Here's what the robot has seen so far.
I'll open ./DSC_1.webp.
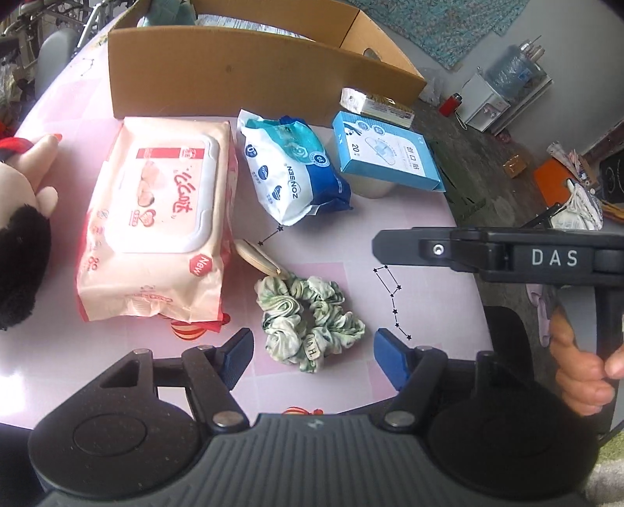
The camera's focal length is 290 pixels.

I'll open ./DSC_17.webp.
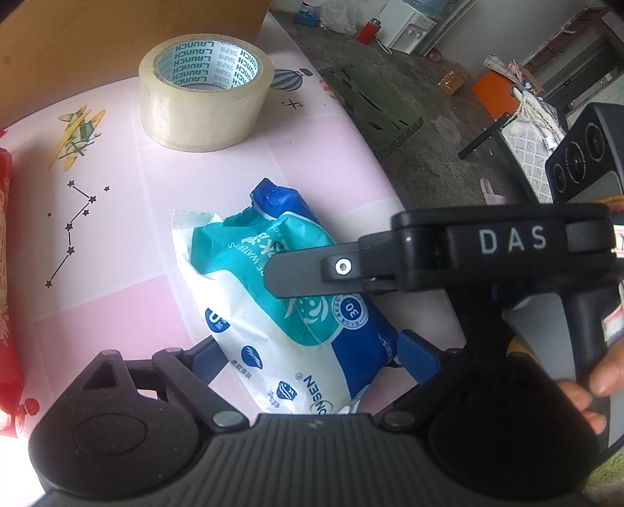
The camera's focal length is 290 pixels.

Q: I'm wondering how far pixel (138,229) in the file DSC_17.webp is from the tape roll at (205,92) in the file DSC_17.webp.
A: ~0.088 m
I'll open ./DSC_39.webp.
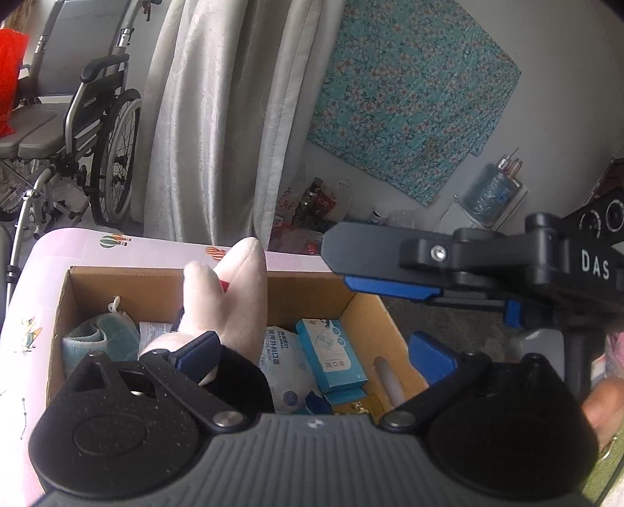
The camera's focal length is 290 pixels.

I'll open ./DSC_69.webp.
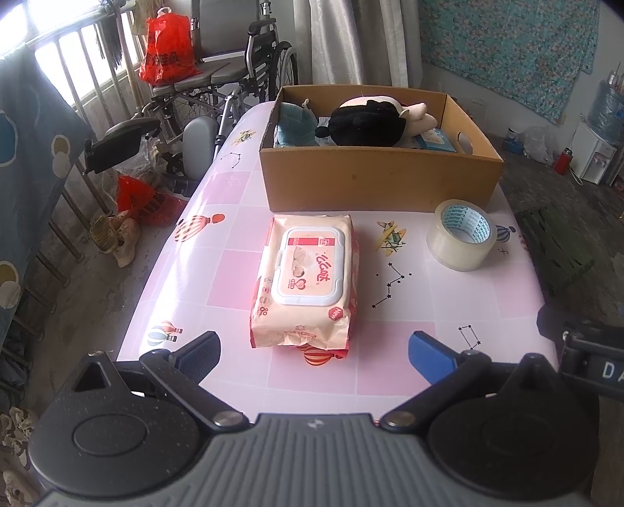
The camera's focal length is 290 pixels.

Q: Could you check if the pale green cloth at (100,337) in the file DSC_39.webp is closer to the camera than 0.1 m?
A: no
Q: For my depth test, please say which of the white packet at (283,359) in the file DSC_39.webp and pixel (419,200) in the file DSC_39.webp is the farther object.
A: Pixel (419,200) in the file DSC_39.webp, I'd say.
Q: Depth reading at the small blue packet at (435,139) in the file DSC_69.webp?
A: Close to 0.554 m.
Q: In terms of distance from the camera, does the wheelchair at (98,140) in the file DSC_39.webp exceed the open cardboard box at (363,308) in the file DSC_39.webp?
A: yes
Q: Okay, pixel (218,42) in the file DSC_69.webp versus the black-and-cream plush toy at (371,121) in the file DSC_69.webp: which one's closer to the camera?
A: The black-and-cream plush toy at (371,121) in the file DSC_69.webp, it seems.
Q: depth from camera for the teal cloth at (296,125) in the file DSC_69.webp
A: 0.542 m from the camera.
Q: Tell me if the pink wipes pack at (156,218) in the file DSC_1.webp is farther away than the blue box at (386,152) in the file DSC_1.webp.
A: no
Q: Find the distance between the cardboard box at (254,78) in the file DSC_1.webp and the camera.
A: Its depth is about 0.263 m.
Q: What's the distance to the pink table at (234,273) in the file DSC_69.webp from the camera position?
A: Somewhere near 0.402 m.
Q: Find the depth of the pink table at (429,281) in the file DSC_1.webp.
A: Roughly 0.322 m from the viewpoint.
